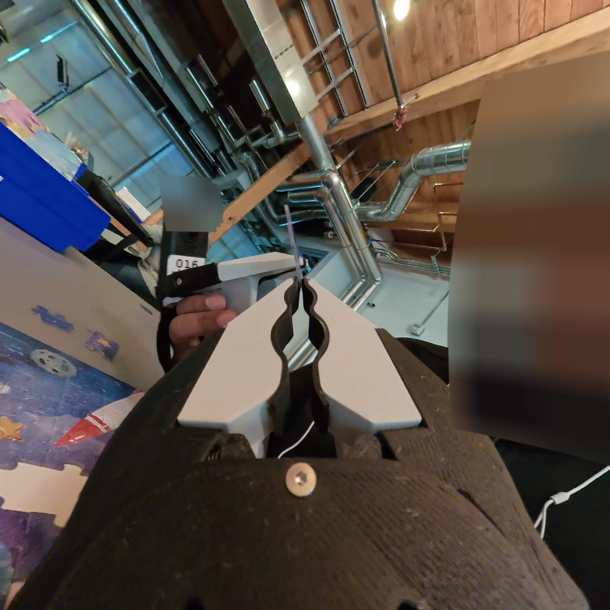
Question: I'm checking: the spot at (529,473) further than 520 mm from the camera? Yes or no?
Answer: no

Question: how far is the space puzzle at (39,396) from the blue bin at (39,205) in real life
Measure in millimeters. Leave out the unit.
Answer: 385

Question: From where the camera is, is the blue bin at (39,205) the more distant one compared to the space puzzle at (39,396)? Yes or no?
Answer: yes

Question: Report the point-to-point distance between the spot at (90,353) and the grey table at (66,280). Measure in millimeters. Leave out the unit.
Answer: 185

Question: In this picture, how far from the camera is the grey table at (66,280)? Measure in millimeters. Leave out the unit.
Answer: 366

Question: How far apart are the spot at (219,77) and the spot at (65,8) in real space, point to point? Measure in millimeters. Leave out the unit.
Answer: 3064

